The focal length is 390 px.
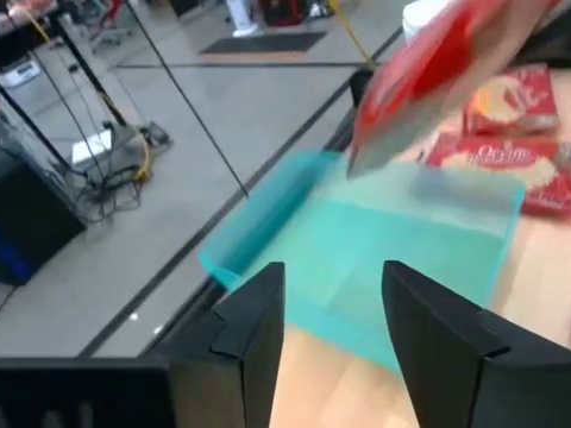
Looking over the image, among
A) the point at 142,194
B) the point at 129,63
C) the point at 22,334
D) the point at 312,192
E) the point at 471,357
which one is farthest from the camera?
the point at 129,63

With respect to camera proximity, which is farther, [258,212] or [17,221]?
[17,221]

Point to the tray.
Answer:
(394,257)

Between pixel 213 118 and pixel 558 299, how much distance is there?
2.877m

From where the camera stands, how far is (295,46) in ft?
11.591

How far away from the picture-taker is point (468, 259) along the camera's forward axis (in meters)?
0.356

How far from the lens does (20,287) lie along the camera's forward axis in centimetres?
211.6

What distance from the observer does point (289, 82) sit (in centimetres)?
300.1

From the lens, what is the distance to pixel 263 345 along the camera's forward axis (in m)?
0.075

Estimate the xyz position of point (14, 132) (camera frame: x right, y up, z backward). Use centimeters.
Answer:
(-162.9, 49.1, -236.8)

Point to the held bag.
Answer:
(439, 65)

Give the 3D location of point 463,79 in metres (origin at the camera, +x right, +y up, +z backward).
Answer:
(0.082, 0.062, -0.173)

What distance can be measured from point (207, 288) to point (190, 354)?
366mm

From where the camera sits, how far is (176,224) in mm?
2111

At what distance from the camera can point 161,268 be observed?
1.877 meters

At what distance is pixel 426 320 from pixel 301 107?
2662mm

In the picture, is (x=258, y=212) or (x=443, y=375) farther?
(x=258, y=212)

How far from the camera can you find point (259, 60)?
3563 mm

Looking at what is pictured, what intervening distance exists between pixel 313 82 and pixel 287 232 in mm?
2621
